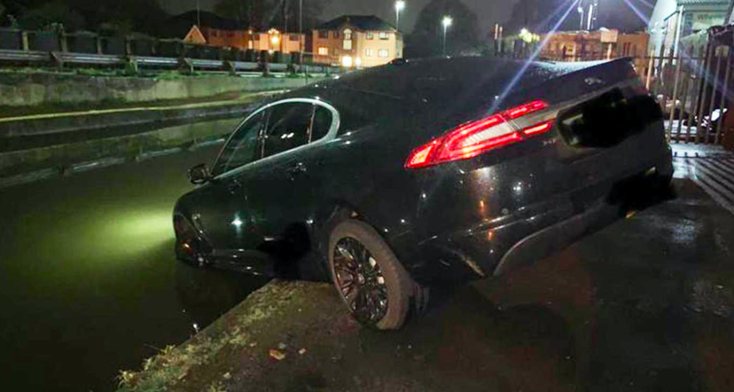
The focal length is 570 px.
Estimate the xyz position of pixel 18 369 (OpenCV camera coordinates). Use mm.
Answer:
(-2234, 1110, 3652)

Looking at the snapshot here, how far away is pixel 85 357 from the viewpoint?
12.5ft

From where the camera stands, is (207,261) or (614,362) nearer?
(614,362)

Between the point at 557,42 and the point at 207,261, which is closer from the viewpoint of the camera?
the point at 207,261

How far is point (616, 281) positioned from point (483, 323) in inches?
46.3

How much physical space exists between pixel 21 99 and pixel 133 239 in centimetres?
1059

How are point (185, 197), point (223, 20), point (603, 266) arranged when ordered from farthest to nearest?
1. point (223, 20)
2. point (185, 197)
3. point (603, 266)

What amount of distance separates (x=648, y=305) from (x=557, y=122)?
1.42m

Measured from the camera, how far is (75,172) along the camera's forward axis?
969 centimetres

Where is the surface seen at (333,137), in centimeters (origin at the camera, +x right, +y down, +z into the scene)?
(-22, -39, 375)

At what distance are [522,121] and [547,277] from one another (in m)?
1.56

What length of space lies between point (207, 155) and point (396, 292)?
920 cm

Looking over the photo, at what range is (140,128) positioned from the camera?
14.4 m

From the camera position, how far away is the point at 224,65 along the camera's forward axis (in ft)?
88.2

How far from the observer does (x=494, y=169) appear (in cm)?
304

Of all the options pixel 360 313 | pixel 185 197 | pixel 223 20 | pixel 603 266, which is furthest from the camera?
pixel 223 20

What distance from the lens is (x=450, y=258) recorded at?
124 inches

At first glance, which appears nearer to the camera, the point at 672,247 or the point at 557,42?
the point at 672,247

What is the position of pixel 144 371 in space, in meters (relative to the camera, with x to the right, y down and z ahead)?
(-1.26, 0.99, 3.23)

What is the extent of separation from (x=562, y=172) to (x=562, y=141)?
180 mm

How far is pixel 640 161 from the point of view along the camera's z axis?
3.61m

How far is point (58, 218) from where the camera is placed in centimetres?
698

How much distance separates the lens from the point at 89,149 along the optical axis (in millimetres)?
11773
